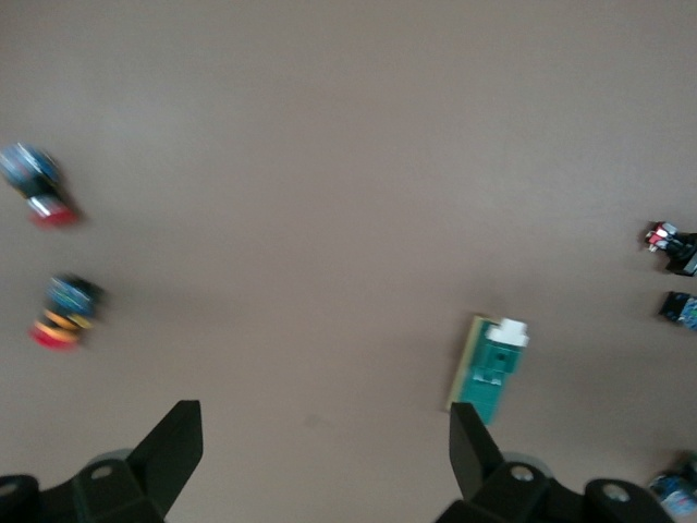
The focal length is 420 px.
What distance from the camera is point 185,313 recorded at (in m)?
0.478

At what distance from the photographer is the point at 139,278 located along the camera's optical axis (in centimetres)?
47.0

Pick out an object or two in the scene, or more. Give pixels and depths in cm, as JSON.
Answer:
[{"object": "switch", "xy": [489, 367], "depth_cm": 46.0}]

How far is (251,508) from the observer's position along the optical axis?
1.701 ft

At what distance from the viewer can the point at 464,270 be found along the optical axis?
488 millimetres

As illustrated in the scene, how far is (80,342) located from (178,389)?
0.122 metres

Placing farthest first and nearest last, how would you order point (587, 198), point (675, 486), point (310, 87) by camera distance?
point (675, 486), point (587, 198), point (310, 87)

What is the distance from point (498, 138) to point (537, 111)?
5.3 cm

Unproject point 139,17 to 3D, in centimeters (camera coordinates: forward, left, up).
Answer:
(43.0, 21.8, 25.5)

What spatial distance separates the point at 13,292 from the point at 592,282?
664mm

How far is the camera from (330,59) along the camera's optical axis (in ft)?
1.463

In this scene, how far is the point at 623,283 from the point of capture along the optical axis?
0.500 meters

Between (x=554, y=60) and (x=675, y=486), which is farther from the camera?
(x=675, y=486)

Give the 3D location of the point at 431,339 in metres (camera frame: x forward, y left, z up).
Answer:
(0.498, -0.094, -0.086)

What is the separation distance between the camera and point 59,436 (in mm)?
493

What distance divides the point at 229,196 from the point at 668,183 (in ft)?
1.646

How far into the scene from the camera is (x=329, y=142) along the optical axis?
45.9cm

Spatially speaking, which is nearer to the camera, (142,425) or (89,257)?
(89,257)
